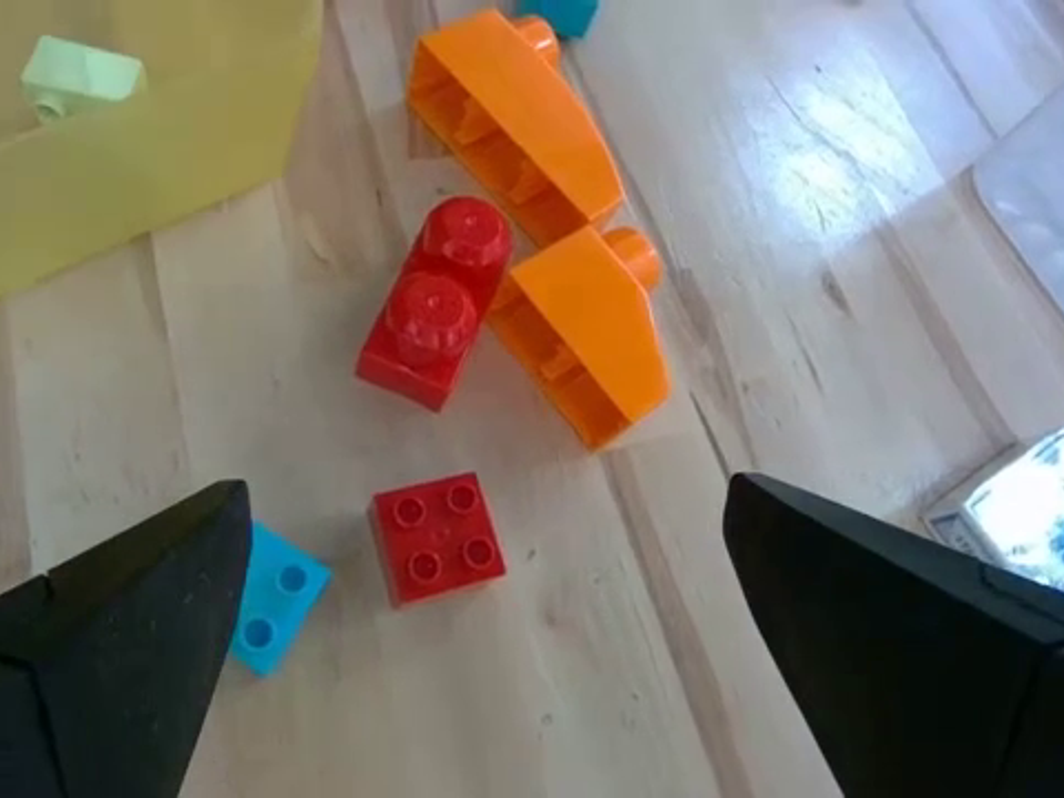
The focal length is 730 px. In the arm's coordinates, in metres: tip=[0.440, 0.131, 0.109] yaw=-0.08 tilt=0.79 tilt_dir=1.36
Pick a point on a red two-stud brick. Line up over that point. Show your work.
Red two-stud brick: at (431, 304)
Spot straight below the gripper: (422, 616)
Gap right in the picture ≈ -0.003 m
Gap up in the picture ≈ 0.085 m
Picture right, in the arm's axes = (cos(yaw), sin(yaw)) = (cos(-0.08), sin(-0.08)) = (0.997, -0.080)
Picture up, in the arm's axes = (-sin(yaw), cos(yaw)) = (0.080, 0.997)
Move = gap right × picture right + gap up × picture up = -0.003 × (0.997, -0.080) + 0.085 × (0.080, 0.997) = (0.004, 0.085) m
New position = tip + move = (0.440, 0.131) + (0.004, 0.085) = (0.444, 0.216) m
Length of the move = √(0.004² + 0.085²) = 0.085 m
Lined up to begin with (within 0.02 m)? 0.085 ≥ 0.02, so no
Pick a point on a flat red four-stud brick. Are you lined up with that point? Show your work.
Flat red four-stud brick: at (440, 535)
Spot straight below the gripper: (422, 616)
Gap right in the picture ≈ 0.002 m
Gap up in the picture ≈ 0.020 m
Picture right, in the arm's axes = (cos(yaw), sin(yaw)) = (cos(-0.08), sin(-0.08)) = (0.997, -0.080)
Picture up, in the arm's axes = (-sin(yaw), cos(yaw)) = (0.080, 0.997)
Move = gap right × picture right + gap up × picture up = 0.002 × (0.997, -0.080) + 0.020 × (0.080, 0.997) = (0.004, 0.020) m
New position = tip + move = (0.440, 0.131) + (0.004, 0.020) = (0.444, 0.151) m
Length of the move = √(0.004² + 0.020²) = 0.02040 m
Lined up (within 0.02 m)? 0.02040 ≥ 0.02, so no
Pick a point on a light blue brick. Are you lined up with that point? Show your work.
Light blue brick: at (271, 599)
Spot straight below the gripper: (422, 616)
Gap right in the picture ≈ -0.043 m
Gap up in the picture ≈ 0.001 m
Picture right, in the arm's axes = (cos(yaw), sin(yaw)) = (cos(-0.08), sin(-0.08)) = (0.997, -0.080)
Picture up, in the arm's axes = (-sin(yaw), cos(yaw)) = (0.080, 0.997)
Move = gap right × picture right + gap up × picture up = -0.043 × (0.997, -0.080) + 0.001 × (0.080, 0.997) = (-0.043, 0.004) m
New position = tip + move = (0.440, 0.131) + (-0.043, 0.004) = (0.397, 0.135) m
Length of the move = √((-0.043)² + 0.004²) = 0.043 m
Lined up (within 0.02 m)? 0.043 ≥ 0.02, so no
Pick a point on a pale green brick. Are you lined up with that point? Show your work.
Pale green brick: at (78, 72)
Spot straight below the gripper: (422, 616)
Gap right in the picture ≈ -0.116 m
Gap up in the picture ≈ 0.157 m
Picture right, in the arm's axes = (cos(yaw), sin(yaw)) = (cos(-0.08), sin(-0.08)) = (0.997, -0.080)
Picture up, in the arm's axes = (-sin(yaw), cos(yaw)) = (0.080, 0.997)
Move = gap right × picture right + gap up × picture up = -0.116 × (0.997, -0.080) + 0.157 × (0.080, 0.997) = (-0.103, 0.166) m
New position = tip + move = (0.440, 0.131) + (-0.103, 0.166) = (0.337, 0.297) m
Length of the move = √((-0.103)² + 0.166²) = 0.195 m
Lined up (within 0.02 m)? 0.195 ≥ 0.02, so no
